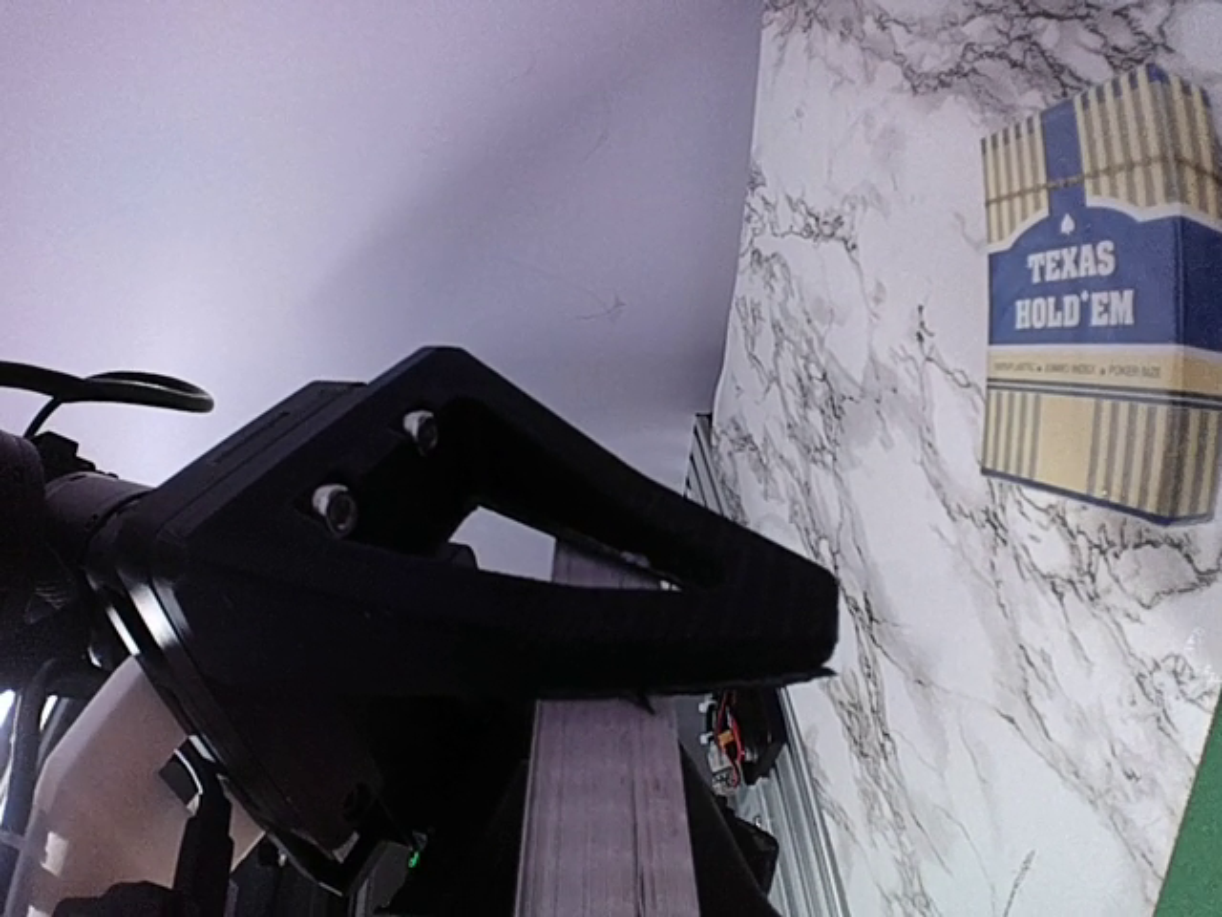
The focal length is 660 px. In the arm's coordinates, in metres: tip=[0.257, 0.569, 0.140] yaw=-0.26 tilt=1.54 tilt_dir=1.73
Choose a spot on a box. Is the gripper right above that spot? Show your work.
Box: pixel (1100, 186)
Where the gripper would land: (603, 787)
Gap right in the image ≈ 0.070 m
Gap up in the image ≈ 0.086 m
Image right, in the arm's axes = (cos(yaw), sin(yaw)) = (cos(-0.26), sin(-0.26)) = (0.966, -0.257)
Image up, in the arm's axes = (-sin(yaw), cos(yaw)) = (0.257, 0.966)
Move = gap right * image right + gap up * image up = 0.070 * (0.966, -0.257) + 0.086 * (0.257, 0.966) = (0.090, 0.065) m
Goal = tip + move = (0.257, 0.569) + (0.090, 0.065) = (0.347, 0.634) m
Distance to move = sqrt(0.090^2 + 0.065^2) = 0.111 m
Lined up (within 0.02 m)? 0.111 >= 0.02, so no
